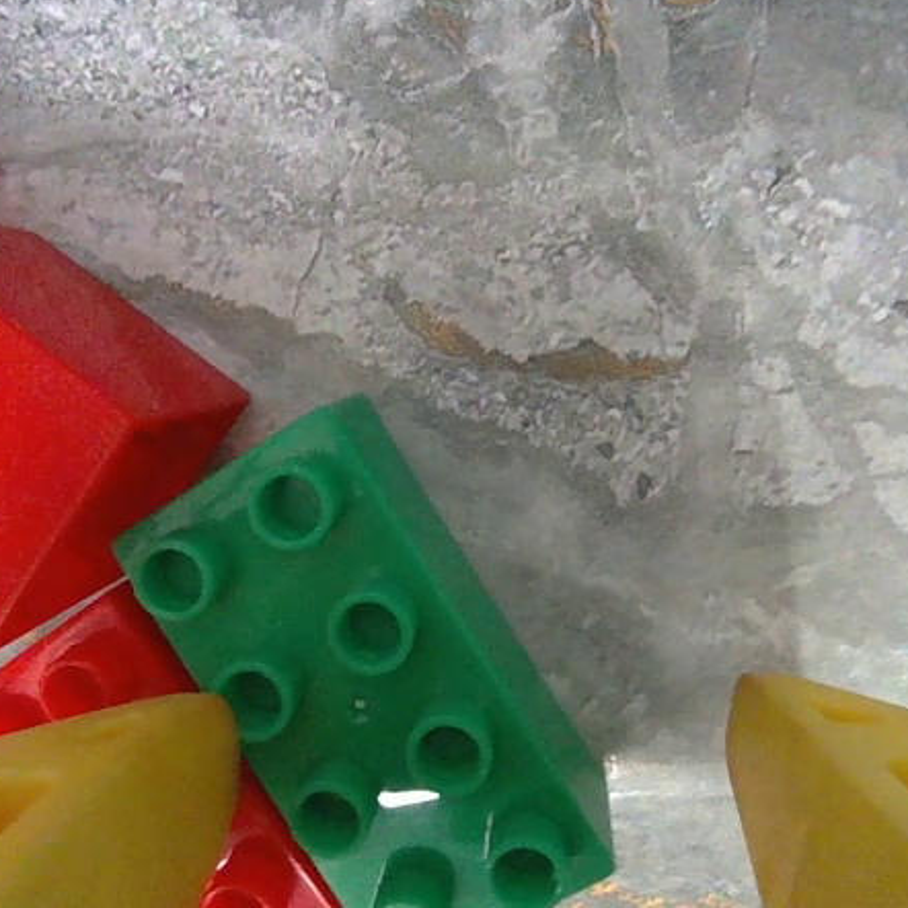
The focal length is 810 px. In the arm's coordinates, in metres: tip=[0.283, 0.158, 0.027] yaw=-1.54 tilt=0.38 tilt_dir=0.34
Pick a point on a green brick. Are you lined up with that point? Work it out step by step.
Green brick: at (360, 639)
Where the gripper would land: (474, 719)
Gap right in the image ≈ -0.012 m
Gap up in the image ≈ 0.011 m
Image right, in the arm's axes = (cos(yaw), sin(yaw)) = (cos(-1.54), sin(-1.54)) = (0.031, -1.000)
Image up, in the arm's axes = (-sin(yaw), cos(yaw)) = (1.000, 0.031)
Move = gap right × image right + gap up × image up = -0.012 × (0.031, -1.000) + 0.011 × (1.000, 0.031) = (0.011, 0.012) m
Goal = tip + move = (0.283, 0.158) + (0.011, 0.012) = (0.294, 0.170) m
Length of the move = √(0.011² + 0.012²) = 0.016 m
Lined up (within 0.02 m)? 0.016 < 0.02, so yes
